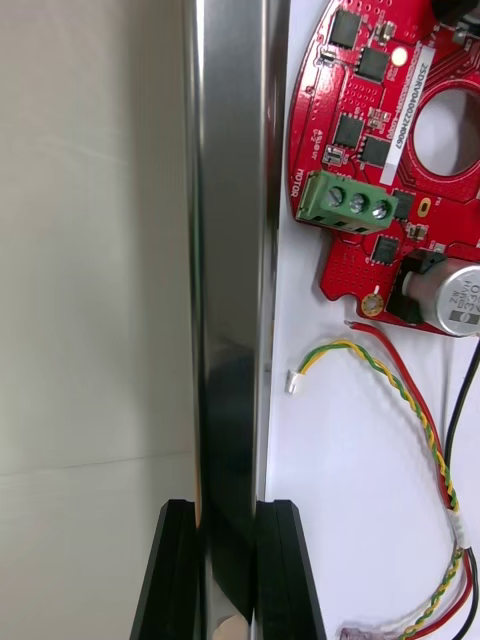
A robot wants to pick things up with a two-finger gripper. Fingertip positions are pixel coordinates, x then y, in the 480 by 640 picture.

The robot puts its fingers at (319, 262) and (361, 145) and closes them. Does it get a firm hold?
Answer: Yes

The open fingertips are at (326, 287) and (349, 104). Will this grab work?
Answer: Yes

